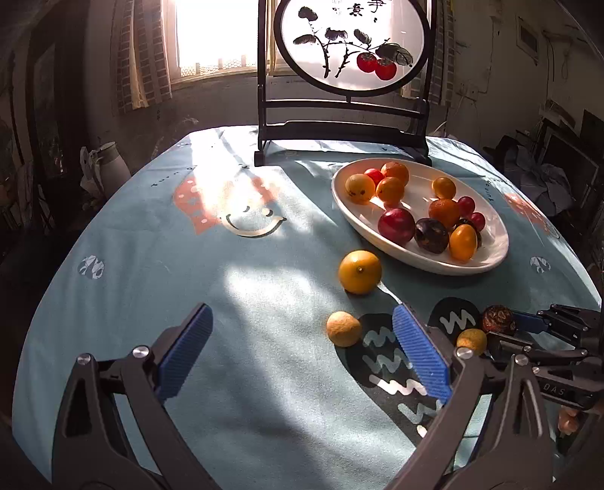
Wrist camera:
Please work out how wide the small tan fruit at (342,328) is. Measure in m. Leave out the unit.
0.025

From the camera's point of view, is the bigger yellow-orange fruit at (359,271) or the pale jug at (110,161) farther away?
pale jug

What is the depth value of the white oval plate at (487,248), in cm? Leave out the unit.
23.0

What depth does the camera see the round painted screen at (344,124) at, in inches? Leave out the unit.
17.0

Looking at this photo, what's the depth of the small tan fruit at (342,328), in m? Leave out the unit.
0.155

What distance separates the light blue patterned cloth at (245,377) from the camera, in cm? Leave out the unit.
14.1

